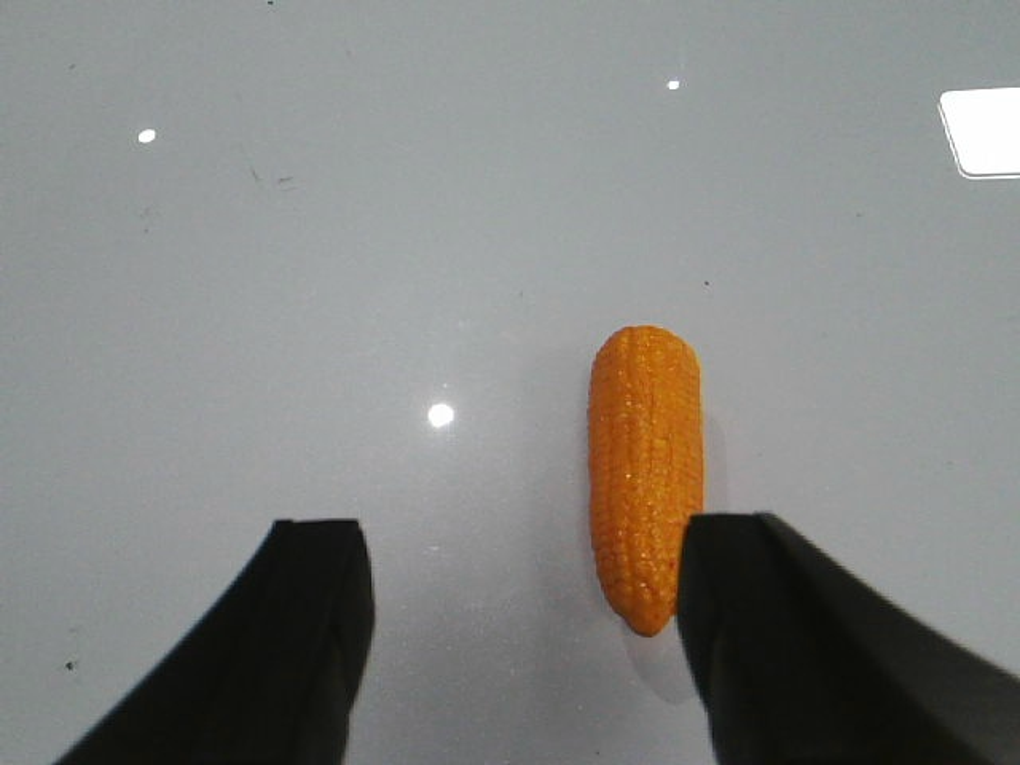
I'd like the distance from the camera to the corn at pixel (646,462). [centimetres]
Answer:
Somewhere near 32 cm.
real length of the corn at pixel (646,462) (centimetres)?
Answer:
It's 13 cm long.
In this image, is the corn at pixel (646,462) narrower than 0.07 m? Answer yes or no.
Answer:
yes
